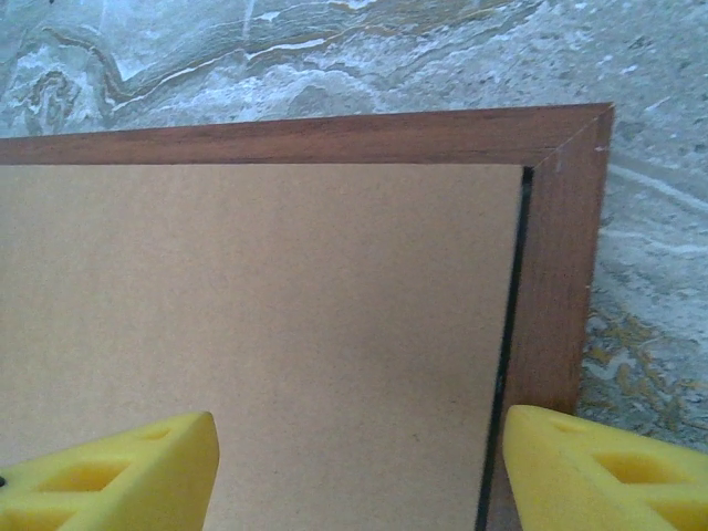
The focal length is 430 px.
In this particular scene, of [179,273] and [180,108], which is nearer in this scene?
[179,273]

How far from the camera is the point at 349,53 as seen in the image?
0.147 meters

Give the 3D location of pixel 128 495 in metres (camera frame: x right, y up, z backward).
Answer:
(-0.032, -0.033, -0.061)

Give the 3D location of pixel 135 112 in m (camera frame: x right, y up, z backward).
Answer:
(-0.103, 0.072, -0.201)

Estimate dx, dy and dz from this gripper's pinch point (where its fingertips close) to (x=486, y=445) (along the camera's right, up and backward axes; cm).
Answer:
(3.2, -0.9, -1.4)

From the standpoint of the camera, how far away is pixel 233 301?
0.148 m

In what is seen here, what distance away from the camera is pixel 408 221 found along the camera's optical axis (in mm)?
121

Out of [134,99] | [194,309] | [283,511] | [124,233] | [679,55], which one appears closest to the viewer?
[679,55]

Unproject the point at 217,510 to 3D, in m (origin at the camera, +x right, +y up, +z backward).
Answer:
(-0.047, -0.083, -0.145)

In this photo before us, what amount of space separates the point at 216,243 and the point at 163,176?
0.041 m

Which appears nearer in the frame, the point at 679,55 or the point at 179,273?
the point at 679,55

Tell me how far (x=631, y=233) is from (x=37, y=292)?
0.244 meters

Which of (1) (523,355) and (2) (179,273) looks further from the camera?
(2) (179,273)

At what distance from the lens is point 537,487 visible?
0.257 feet

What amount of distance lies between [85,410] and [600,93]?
0.718ft

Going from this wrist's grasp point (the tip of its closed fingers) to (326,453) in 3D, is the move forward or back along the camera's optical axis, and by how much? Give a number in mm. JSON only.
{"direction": "forward", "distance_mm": 34}

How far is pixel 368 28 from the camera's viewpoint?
0.144 metres

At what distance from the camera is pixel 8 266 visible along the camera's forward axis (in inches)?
8.65

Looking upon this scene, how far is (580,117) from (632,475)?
80 mm

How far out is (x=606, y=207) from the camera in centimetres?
10.6

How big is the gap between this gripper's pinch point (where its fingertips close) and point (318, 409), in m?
0.039

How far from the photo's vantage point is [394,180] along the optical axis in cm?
12.4

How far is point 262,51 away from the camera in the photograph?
16.6 cm

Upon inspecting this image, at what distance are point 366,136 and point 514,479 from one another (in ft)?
0.328

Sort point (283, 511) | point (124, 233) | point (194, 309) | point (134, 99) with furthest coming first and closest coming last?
1. point (134, 99)
2. point (124, 233)
3. point (194, 309)
4. point (283, 511)

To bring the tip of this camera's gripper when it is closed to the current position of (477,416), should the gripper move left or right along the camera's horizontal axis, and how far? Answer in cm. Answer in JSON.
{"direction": "right", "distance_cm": 3.0}

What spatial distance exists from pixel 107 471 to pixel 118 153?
0.156 meters
